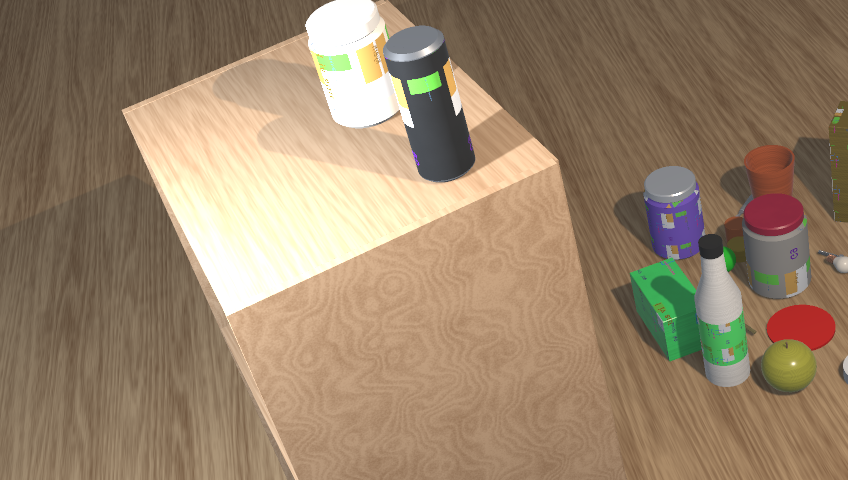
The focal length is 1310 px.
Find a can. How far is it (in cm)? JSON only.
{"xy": [429, 103], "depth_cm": 110.9}
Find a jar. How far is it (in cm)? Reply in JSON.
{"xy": [776, 246], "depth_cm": 181.1}
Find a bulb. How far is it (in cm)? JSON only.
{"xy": [839, 263], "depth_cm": 187.5}
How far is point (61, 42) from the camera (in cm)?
314.0
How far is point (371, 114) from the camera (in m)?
1.252
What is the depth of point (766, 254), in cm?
182.6
